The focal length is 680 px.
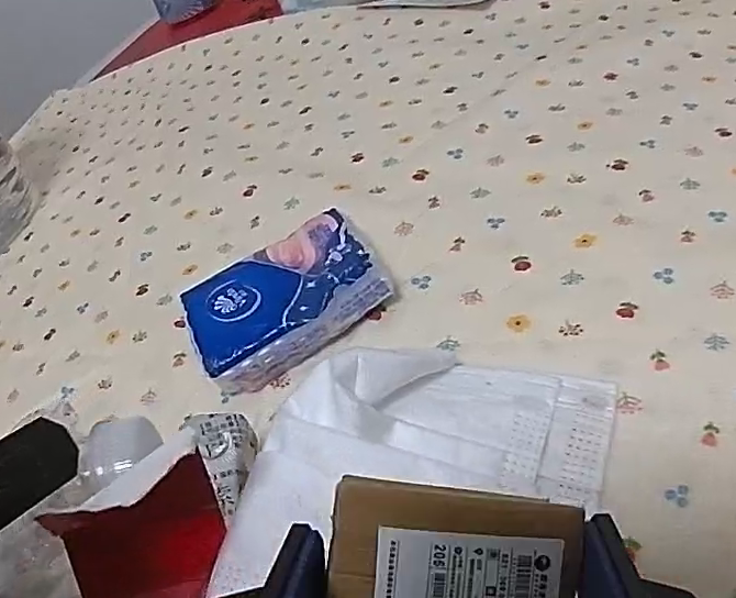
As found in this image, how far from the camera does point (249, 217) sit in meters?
0.327

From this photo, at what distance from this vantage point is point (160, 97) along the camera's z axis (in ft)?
1.664

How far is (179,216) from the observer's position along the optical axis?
1.165 ft

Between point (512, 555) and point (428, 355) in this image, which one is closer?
point (512, 555)

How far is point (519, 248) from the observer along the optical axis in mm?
254

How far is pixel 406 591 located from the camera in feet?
0.343

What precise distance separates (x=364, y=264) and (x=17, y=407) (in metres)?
0.180

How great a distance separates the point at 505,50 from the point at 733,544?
32.6cm

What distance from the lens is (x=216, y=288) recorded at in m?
0.258

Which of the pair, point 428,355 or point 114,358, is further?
point 114,358

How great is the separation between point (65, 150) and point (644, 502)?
0.505 m

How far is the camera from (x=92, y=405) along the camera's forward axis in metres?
0.266

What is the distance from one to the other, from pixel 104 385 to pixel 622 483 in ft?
0.685

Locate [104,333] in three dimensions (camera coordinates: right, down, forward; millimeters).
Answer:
(-123, 14, 298)

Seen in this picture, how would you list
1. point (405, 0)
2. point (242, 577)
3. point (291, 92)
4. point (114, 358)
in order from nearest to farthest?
point (242, 577)
point (114, 358)
point (291, 92)
point (405, 0)

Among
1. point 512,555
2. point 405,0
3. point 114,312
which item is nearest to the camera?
point 512,555

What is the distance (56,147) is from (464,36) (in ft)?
1.121

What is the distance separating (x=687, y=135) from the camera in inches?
10.98

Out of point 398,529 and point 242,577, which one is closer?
point 398,529

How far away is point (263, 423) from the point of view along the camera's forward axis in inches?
9.00

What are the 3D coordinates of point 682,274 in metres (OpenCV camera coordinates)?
(0.110, -0.010, 0.220)

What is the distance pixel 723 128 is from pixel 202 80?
38.7cm

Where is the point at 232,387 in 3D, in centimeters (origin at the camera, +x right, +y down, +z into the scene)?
(-4.9, 3.1, 23.6)
